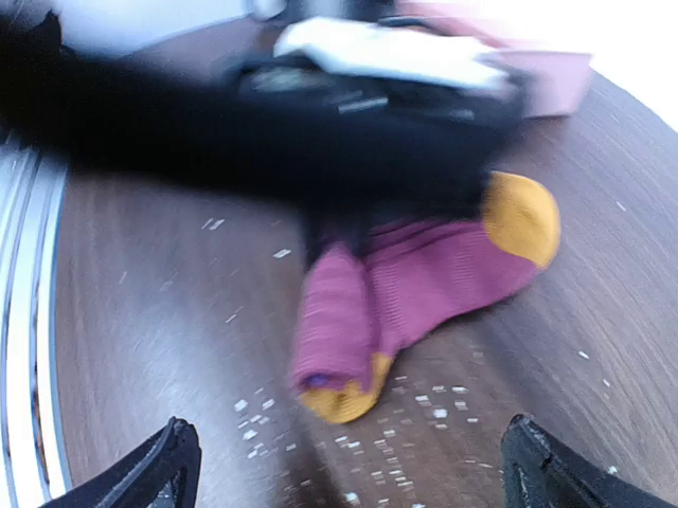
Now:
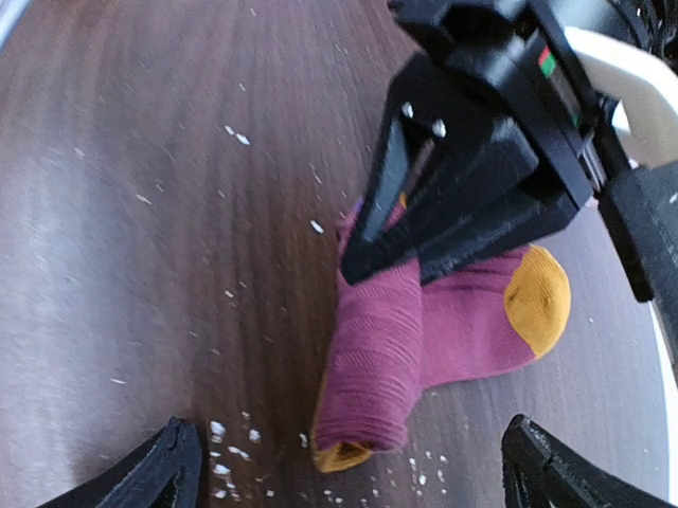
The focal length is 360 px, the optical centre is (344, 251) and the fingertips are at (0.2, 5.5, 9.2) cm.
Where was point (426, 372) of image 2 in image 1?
[416, 322]
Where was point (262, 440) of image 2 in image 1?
[277, 406]
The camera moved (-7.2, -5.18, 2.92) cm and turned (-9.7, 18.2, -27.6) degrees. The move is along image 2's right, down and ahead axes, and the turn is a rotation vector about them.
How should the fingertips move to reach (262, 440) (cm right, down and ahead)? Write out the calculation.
Same point in image 1: (277, 406)
Lens distortion: large, but it has little effect on this depth
Without the rotation = (277, 406) rotated by (9.7, -18.2, 27.6) degrees = (98, 276)
Shift in x = 98 - 262 = -164 px
Pixels from centre = 98 - 344 = -246 px
Depth = (focal length * move right - pixels from centre * move ahead) / shift = (360 * (-7.2) - (-246) * 2.92) / (-164) = (-2592 - (-718.32)) / (-164) = -1873.68 / (-164) = 11.4 cm
Right of the camera ~ -2.9 cm
Down from the camera ~ 6.8 cm
From the fingertips = (right, down, depth) - fingertips = (-2.9, 6.8, 11.4) - (0.2, 5.5, 9.2) = (-3.1, 1.3, 2.2) cm
Is that point where the fingertips would close? no
